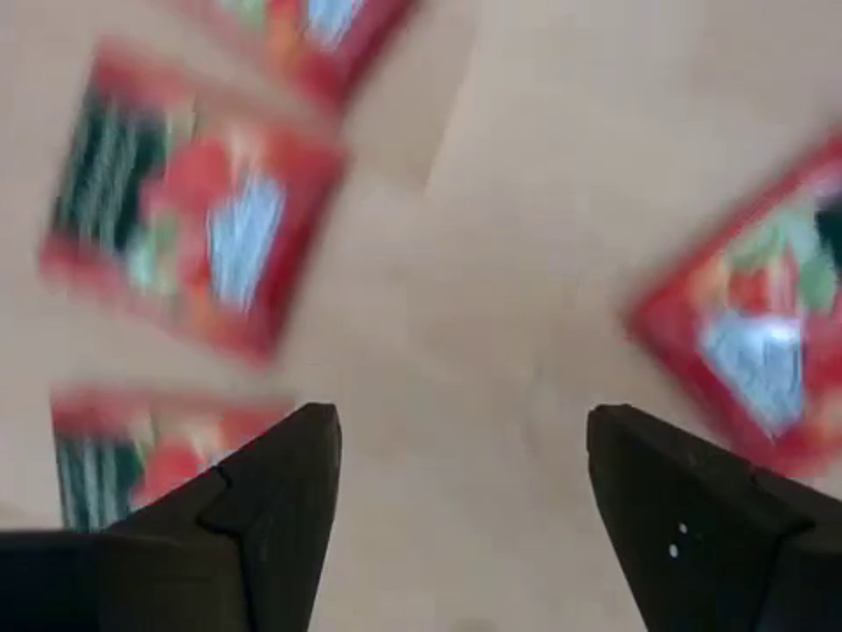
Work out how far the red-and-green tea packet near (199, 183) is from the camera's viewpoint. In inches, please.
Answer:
around 6.2 inches
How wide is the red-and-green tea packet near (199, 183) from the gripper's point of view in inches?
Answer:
around 3.0 inches
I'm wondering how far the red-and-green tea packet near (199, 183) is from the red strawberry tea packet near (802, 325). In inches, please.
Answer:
around 6.6 inches
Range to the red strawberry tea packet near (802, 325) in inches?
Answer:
around 5.9 inches
